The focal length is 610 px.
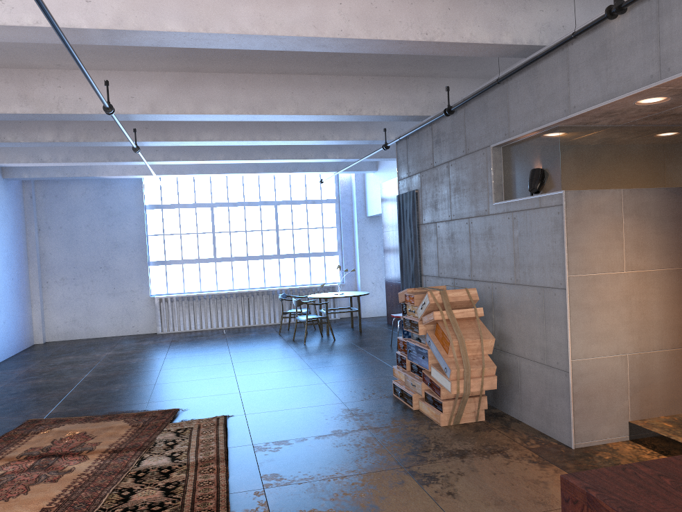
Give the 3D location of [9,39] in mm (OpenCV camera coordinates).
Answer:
(-2504, -1629, 4803)

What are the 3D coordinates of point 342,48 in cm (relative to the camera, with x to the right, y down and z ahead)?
(2, -177, 529)

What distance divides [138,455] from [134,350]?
6.84 meters

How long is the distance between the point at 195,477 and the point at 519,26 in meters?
4.67

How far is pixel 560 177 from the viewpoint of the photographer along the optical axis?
5186 millimetres

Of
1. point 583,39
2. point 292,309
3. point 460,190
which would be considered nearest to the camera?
point 583,39

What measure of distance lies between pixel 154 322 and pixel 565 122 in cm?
1165

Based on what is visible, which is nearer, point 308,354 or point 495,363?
point 495,363

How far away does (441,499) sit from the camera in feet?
13.7

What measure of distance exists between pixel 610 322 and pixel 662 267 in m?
0.69

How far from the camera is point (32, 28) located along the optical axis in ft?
15.0

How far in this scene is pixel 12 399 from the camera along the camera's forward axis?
8.22 metres

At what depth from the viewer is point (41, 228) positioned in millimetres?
14035

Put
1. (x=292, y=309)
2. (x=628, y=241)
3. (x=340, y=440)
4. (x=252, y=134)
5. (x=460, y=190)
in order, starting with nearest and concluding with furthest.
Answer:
(x=628, y=241)
(x=340, y=440)
(x=460, y=190)
(x=252, y=134)
(x=292, y=309)

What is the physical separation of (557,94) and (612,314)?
74.3 inches

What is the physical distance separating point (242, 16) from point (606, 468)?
4170mm

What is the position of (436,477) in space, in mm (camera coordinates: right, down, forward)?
(722, 1674, 4572)

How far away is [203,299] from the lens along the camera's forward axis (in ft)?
47.7

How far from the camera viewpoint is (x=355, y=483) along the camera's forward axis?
4.56 metres

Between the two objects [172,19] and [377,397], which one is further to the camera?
[377,397]

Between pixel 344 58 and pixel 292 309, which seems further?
pixel 292 309

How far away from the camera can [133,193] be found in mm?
14442

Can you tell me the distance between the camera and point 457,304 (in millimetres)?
6032
